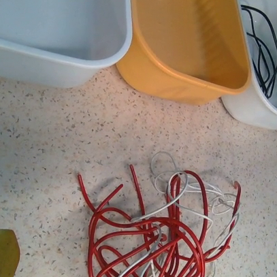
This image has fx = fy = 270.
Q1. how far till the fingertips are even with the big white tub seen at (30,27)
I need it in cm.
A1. About 20.0 cm

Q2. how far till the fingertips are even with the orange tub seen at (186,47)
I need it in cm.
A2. About 31.7 cm

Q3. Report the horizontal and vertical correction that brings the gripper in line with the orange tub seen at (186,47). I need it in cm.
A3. Right 4.9 cm and up 3.2 cm

